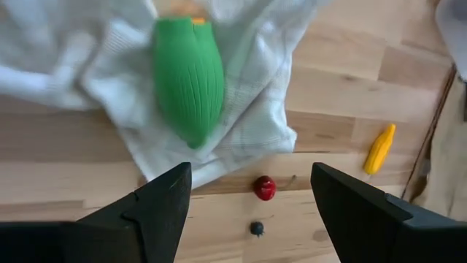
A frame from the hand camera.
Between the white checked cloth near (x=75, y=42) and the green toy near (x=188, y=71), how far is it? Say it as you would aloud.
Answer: Seven centimetres.
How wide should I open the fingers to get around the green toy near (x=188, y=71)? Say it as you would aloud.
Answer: Five centimetres.
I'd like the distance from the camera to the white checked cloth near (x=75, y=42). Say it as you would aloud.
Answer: Fourteen centimetres.
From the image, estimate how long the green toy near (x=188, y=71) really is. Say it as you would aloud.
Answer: Nine centimetres.
